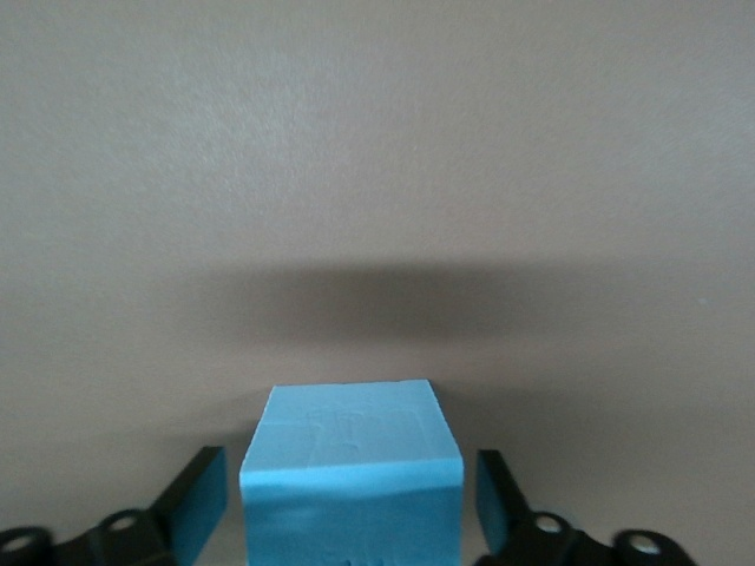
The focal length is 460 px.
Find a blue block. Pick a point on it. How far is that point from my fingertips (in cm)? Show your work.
Where the fingertips would meet: pixel (352, 460), depth ≈ 16.4 cm
Blue block: pixel (352, 476), depth ≈ 12.5 cm
Forward = object depth - fingertip depth = 12.5 - 16.4 = -3.9 cm
Right of the fingertips ≈ 0.2 cm
Down from the fingertips ≈ -1.0 cm
Straight-line distance = √(forward² + right² + down²) = √((-3.9)² + 0.2² + (-1.0)²) = 4.0 cm
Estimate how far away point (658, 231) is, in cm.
18.9
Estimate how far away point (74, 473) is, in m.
0.18
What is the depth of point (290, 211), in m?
0.18
